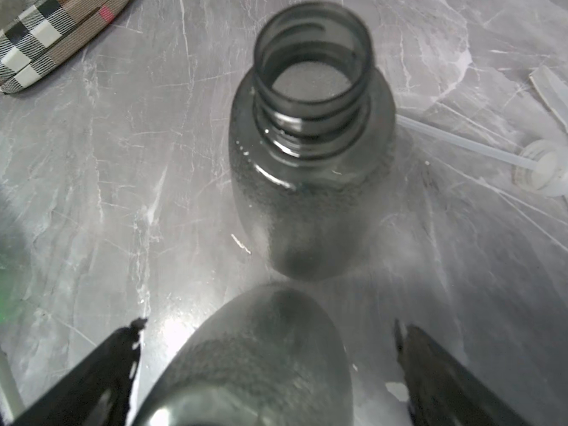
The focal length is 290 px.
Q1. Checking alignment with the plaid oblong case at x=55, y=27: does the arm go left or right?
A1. Left

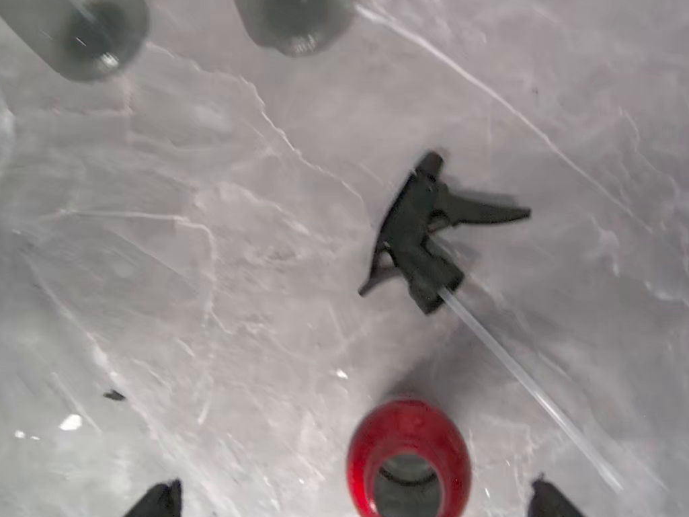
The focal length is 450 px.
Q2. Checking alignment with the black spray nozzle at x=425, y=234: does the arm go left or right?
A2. Right

